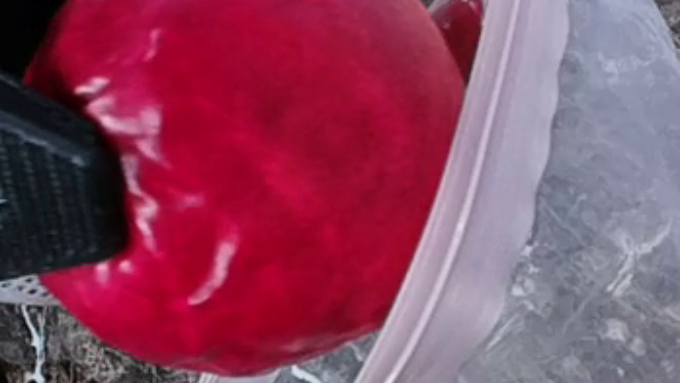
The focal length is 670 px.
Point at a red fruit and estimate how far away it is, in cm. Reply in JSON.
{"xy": [268, 79], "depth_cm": 7.5}
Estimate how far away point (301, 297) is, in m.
0.081
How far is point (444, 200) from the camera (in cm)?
8.7
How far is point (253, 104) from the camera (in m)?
0.075
